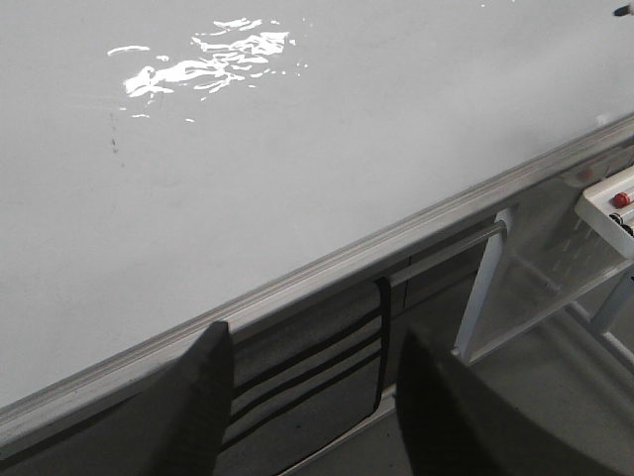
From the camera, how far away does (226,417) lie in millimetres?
109

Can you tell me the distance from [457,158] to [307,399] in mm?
283

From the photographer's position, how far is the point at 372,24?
0.296 metres

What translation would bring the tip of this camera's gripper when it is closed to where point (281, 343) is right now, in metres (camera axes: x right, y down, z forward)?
(-0.029, 0.070, 0.287)

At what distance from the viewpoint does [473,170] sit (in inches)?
13.61

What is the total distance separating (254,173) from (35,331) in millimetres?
141

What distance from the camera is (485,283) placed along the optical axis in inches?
21.49

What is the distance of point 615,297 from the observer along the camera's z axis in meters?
0.996

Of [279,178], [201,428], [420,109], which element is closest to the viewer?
[201,428]

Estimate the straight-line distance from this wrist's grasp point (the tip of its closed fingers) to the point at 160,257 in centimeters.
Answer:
17.9

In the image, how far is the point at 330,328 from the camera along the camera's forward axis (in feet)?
1.393

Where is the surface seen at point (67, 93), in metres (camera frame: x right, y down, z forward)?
(-0.122, -0.061, 0.241)

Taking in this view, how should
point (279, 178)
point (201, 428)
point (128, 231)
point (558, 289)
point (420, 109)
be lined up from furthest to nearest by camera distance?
point (558, 289) → point (420, 109) → point (279, 178) → point (128, 231) → point (201, 428)

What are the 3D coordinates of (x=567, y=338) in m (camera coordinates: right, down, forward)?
(0.592, 0.286, 1.172)

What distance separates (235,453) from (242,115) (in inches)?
13.91

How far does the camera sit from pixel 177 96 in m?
0.261

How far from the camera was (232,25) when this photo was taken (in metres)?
0.265

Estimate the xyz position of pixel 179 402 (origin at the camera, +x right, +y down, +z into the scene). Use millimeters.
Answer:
(-22, 29, 77)

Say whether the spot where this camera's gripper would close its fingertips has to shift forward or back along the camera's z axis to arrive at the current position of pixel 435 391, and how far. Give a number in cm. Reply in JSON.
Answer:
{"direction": "back", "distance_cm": 2.7}

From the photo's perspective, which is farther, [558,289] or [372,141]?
[558,289]

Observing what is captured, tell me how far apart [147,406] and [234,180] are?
212 millimetres

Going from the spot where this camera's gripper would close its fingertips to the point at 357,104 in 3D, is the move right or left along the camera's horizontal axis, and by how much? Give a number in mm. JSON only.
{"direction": "right", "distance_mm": 25}

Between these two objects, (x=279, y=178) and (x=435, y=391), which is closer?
(x=435, y=391)

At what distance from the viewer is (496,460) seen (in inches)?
2.57

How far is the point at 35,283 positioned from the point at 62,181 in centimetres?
5.3

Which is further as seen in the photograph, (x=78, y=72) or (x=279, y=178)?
(x=279, y=178)

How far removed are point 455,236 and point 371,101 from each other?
7.75 inches
